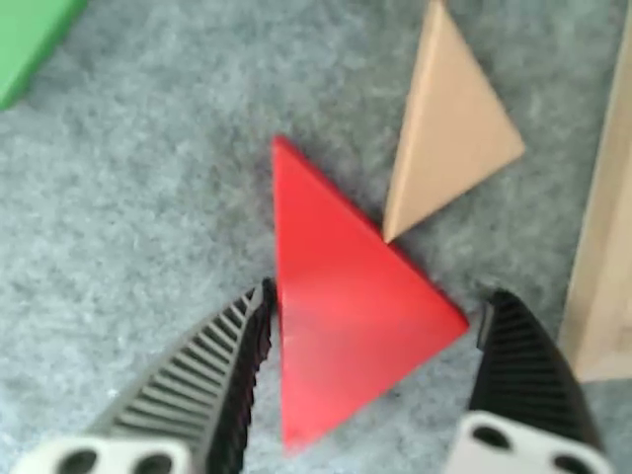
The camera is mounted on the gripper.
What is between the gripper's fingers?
A red triangular piece
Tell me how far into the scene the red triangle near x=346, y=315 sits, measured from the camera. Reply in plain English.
It's about 11.2 centimeters away.
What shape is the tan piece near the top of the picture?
A triangle
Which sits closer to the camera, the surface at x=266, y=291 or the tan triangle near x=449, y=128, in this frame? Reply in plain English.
The tan triangle near x=449, y=128 is the nearer one.
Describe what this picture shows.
A gripper's two dark fingers are on either side of a red triangular piece on a mottled gray surface, with a smaller tan triangle beside it, part of a green object in the top left corner and part of a light wooden object at the right edge.
